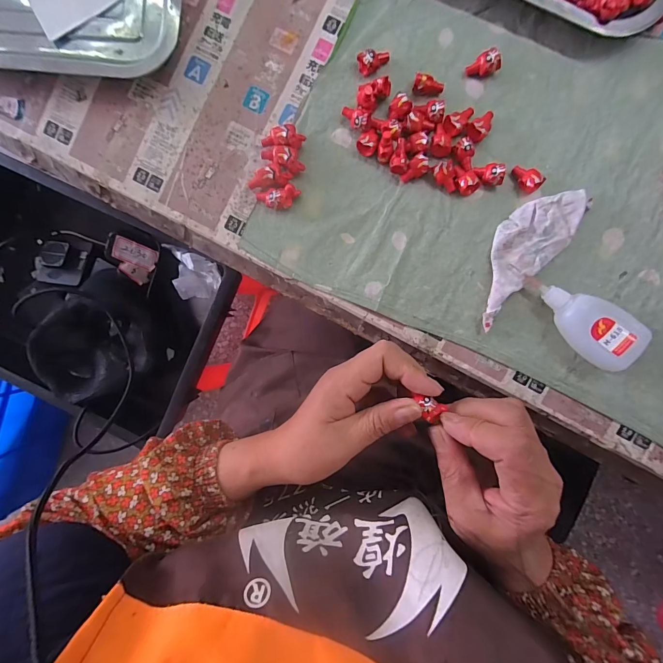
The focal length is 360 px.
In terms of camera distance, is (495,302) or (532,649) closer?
(532,649)

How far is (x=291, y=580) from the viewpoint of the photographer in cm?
21.5

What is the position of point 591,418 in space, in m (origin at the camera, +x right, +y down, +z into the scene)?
(0.222, 0.075, 0.304)

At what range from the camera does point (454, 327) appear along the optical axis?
1.009 feet

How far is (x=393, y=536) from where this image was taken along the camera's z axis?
0.24m

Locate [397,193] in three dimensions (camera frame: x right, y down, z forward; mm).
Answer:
(57, -119, 306)

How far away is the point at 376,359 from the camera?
0.25 metres

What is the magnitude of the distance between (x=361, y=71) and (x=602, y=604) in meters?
0.46

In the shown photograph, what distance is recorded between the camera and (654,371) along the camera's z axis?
0.30 meters

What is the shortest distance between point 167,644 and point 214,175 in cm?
33.0

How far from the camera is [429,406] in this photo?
0.26 meters

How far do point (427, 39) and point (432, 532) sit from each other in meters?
0.39

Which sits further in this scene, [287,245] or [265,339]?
[265,339]

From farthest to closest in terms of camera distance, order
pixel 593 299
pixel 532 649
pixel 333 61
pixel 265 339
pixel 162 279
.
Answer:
1. pixel 162 279
2. pixel 265 339
3. pixel 333 61
4. pixel 593 299
5. pixel 532 649

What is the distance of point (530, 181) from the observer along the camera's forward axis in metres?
0.29

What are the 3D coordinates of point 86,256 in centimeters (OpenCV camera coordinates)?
(-39.9, -12.2, 58.1)

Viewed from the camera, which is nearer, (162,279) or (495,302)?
(495,302)

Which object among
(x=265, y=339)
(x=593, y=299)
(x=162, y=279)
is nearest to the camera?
(x=593, y=299)

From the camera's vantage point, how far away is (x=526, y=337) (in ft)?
1.00

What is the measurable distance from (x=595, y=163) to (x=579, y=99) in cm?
5.4

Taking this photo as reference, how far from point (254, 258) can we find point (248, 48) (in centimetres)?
18.3

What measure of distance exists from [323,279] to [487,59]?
22.0 cm

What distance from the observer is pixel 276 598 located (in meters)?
0.20
